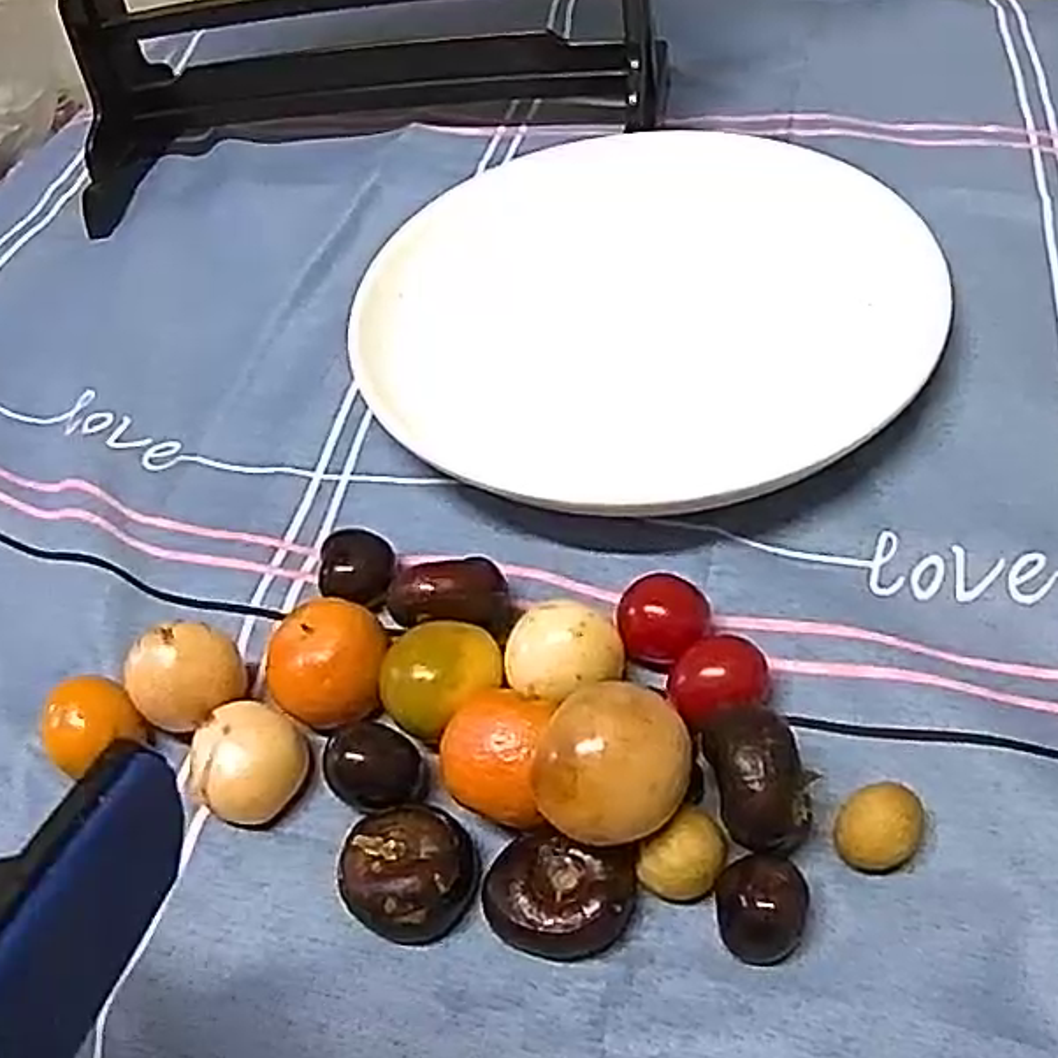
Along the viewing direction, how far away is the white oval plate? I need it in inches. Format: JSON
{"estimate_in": 18.8}
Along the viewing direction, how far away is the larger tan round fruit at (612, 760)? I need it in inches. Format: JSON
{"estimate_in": 10.8}
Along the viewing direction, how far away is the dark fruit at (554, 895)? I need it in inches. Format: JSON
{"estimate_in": 11.2}
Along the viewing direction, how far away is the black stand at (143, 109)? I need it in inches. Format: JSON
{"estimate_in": 24.8}
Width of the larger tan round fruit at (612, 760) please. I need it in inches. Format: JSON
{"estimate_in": 1.6}
